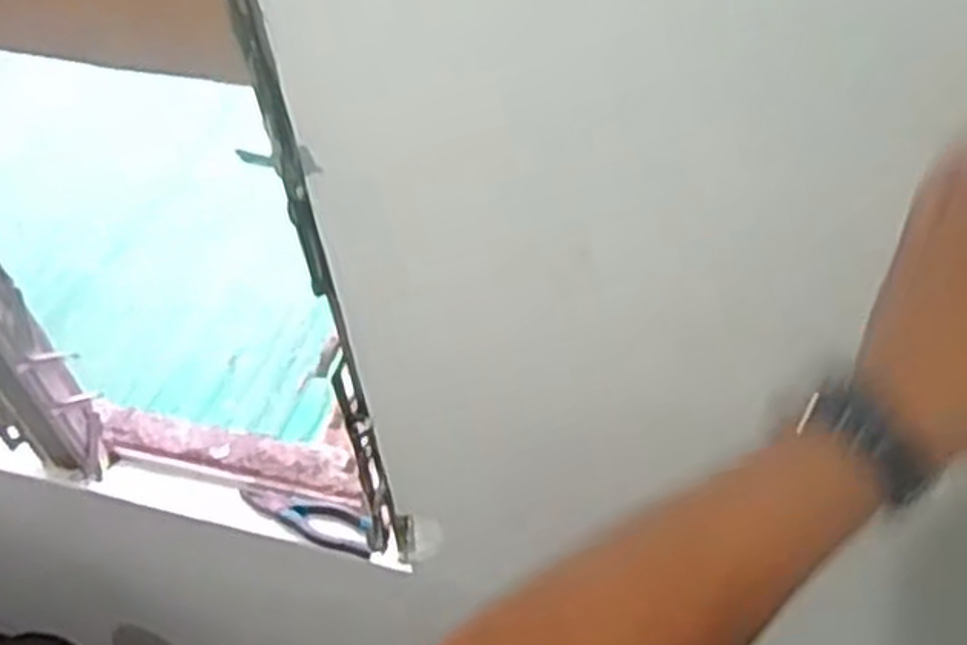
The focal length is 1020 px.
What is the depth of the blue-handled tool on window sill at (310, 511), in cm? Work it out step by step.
Edges: (241, 497), (368, 529)
Real size: about 17.1 cm
Size in pixels = sqrt((368 - 241)^2 + (529 - 497)^2) = 131 px
Depth = focal length * real size / size in pixels = 1020 * 17.1 / 131 = 133.1 cm
